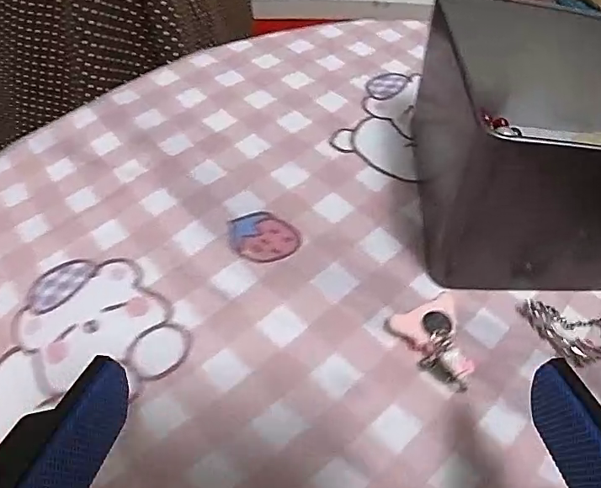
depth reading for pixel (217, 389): 6 in.
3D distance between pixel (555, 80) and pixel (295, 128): 5 in.
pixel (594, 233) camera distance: 6 in.
